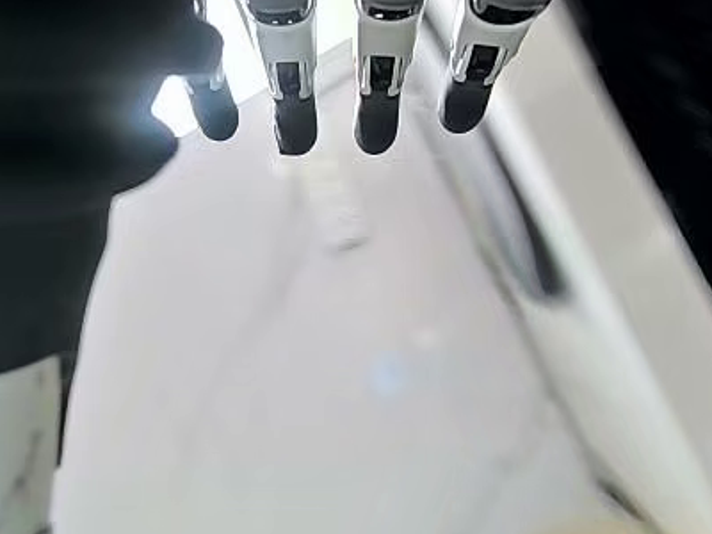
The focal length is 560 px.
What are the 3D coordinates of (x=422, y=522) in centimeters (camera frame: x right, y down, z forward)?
(9.6, 37.6, 86.6)

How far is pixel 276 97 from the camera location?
0.158 m

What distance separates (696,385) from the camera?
0.302m

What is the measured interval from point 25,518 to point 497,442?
0.849 metres

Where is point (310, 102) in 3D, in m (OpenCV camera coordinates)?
(-0.013, -0.048, 0.162)

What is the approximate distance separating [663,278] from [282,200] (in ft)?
2.169

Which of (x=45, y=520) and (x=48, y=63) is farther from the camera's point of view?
(x=45, y=520)

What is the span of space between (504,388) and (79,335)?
83.4 centimetres

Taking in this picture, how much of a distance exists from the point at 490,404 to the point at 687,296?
22.91 inches

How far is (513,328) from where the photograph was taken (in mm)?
848

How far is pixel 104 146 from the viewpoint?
5.8 centimetres

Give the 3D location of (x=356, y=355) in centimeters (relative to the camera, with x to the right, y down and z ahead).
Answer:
(0.0, 13.6, 87.8)

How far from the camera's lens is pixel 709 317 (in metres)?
0.302

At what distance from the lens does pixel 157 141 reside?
0.066 meters

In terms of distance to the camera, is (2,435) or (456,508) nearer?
(2,435)

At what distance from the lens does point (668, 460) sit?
349 millimetres

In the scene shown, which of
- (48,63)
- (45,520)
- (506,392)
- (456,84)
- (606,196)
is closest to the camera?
(48,63)

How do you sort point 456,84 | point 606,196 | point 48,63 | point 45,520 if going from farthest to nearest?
point 606,196 > point 456,84 > point 45,520 > point 48,63

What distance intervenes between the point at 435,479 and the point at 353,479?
0.400ft

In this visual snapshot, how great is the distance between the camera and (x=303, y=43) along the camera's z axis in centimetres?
13.4

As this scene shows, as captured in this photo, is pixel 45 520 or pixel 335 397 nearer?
pixel 45 520

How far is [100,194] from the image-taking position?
6.1cm

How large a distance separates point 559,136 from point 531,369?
0.598 metres
